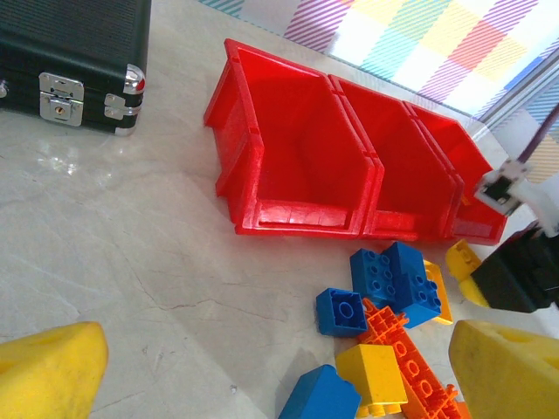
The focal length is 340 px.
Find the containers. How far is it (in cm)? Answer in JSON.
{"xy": [349, 166], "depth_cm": 32.2}
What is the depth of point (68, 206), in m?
0.237
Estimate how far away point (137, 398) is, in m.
0.191
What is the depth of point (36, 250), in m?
0.211
